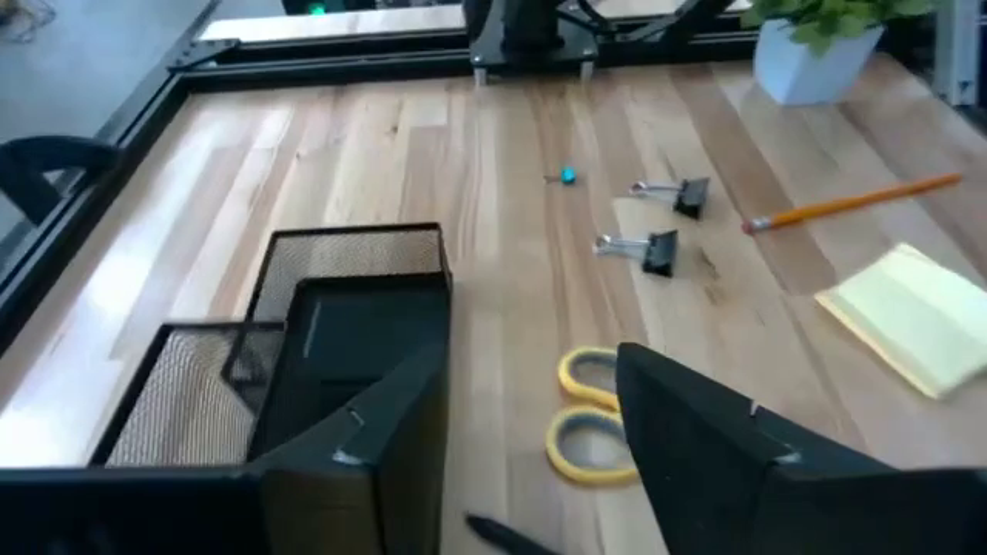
which way to nudge the arm for the tiny blue eraser near (569, 176), left or right right
Camera-to-tiny blue eraser near (569, 176) range? Give it in meters. A rough figure will do. 0.40
